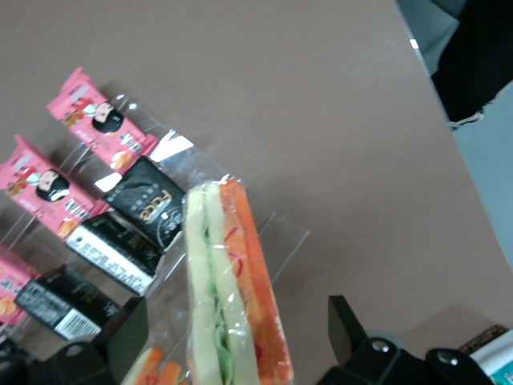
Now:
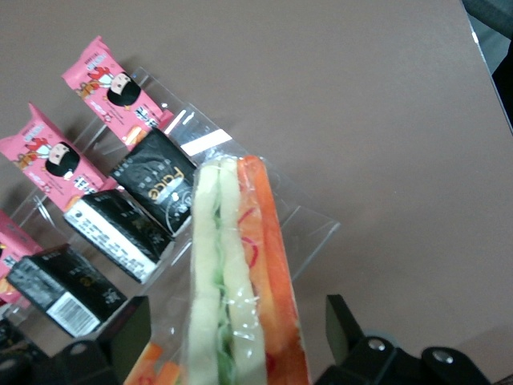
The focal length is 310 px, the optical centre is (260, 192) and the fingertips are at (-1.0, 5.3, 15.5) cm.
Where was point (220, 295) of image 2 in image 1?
[215, 302]
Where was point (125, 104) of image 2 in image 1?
[110, 131]
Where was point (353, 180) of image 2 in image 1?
[320, 187]
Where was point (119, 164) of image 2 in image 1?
[112, 190]
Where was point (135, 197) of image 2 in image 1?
[129, 219]
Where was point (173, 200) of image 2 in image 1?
[163, 219]
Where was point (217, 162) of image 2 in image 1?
[202, 188]
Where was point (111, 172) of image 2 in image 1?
[104, 197]
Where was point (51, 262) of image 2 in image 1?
[55, 284]
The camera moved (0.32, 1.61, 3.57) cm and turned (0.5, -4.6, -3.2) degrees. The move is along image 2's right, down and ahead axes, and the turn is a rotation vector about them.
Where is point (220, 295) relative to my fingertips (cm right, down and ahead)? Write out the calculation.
Match in image 1: (215, 302)
Lens distortion: small
With the camera's turn undone = (215, 302) rotated by (-0.5, 4.6, 3.2) degrees = (234, 302)
Shift in x = 234 − 220 = 14 px
Pixels from centre = 234 − 260 = -26 px
Depth = (focal length × move right − pixels from centre × move ahead) / shift = (310 × 0.32 − (-26) × 3.57) / 14 = (99.2 − (-92.82)) / 14 = 192.02 / 14 = 13.7 cm
Right of the camera = (x − centre x) × depth / focal length = (220 − 260) × 13.7 / 310 = -1.8 cm
Down from the camera = (y − centre y) × depth / focal length = (295 − 192) × 13.7 / 310 = 4.6 cm
From the fingertips = (right, down, depth) − fingertips = (-1.8, 4.6, 13.7) − (-1.0, 5.3, 15.5) = (-0.8, -0.7, -1.8) cm
Between the fingers? yes
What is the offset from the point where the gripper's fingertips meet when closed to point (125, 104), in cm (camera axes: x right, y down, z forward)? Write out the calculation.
Match in image 1: (110, 131)
Lens distortion: small
With the camera's turn undone = (110, 131) rotated by (-0.5, 4.6, 3.2) degrees = (143, 129)
Shift in y = 129 − 104 = 25 px
Pixels from centre = 129 − 192 = -63 px
Depth = (focal length × move down − pixels from centre × move ahead) / shift = (310 × 1.61 − (-63) × 3.57) / 25 = (499.1 − (-224.91)) / 25 = 724.01 / 25 = 29.0 cm
Right of the camera = (x − centre x) × depth / focal length = (125 − 260) × 29.0 / 310 = -12.6 cm
Down from the camera = (y − centre y) × depth / focal length = (104 − 192) × 29.0 / 310 = -8.2 cm
From the fingertips = (right, down, depth) − fingertips = (-12.6, -8.2, 29.0) − (-1.0, 5.3, 15.5) = (-11.6, -13.5, 13.5) cm
Between the fingers? no
